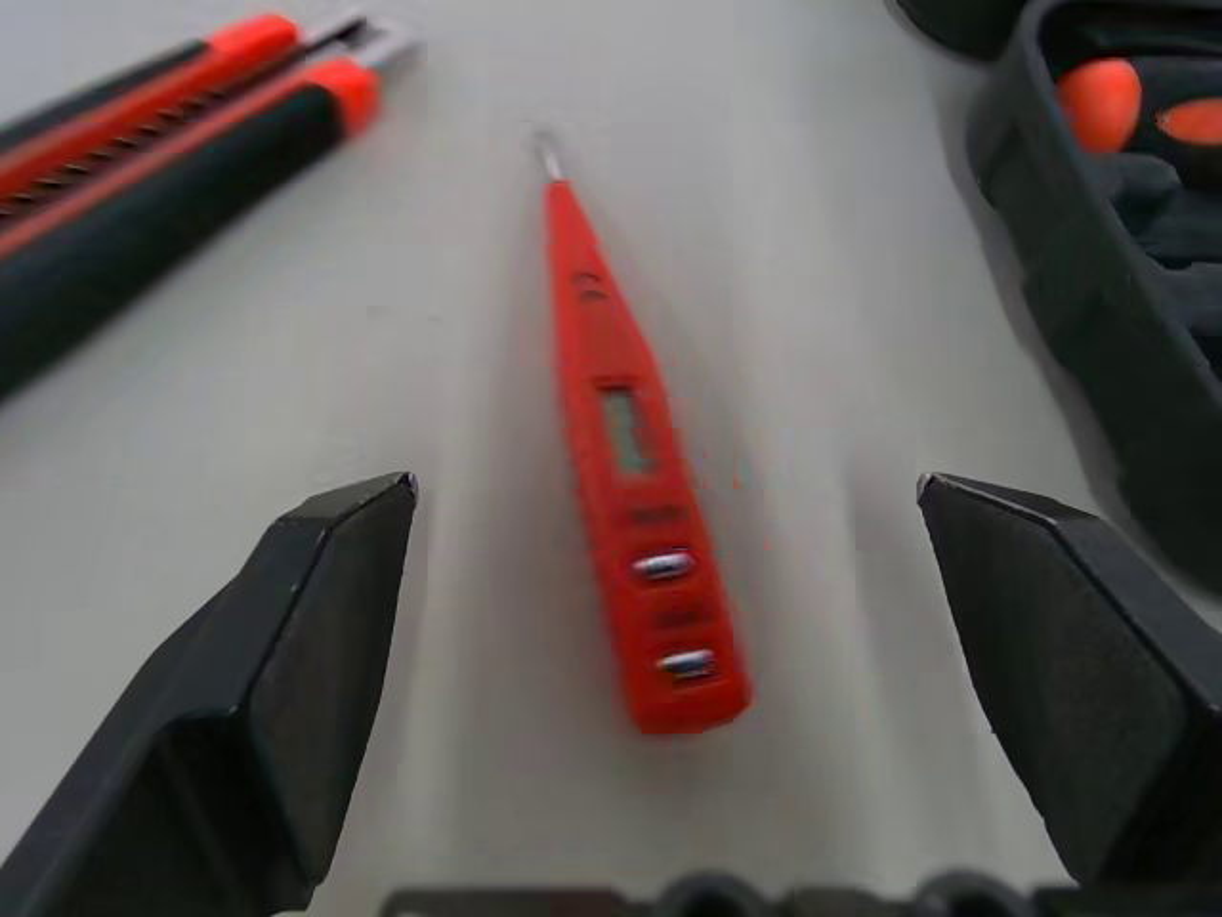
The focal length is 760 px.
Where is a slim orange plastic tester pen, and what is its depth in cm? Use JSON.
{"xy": [631, 545], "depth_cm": 11.1}
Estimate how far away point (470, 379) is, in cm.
13.2
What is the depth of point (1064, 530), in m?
0.07
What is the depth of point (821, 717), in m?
0.11
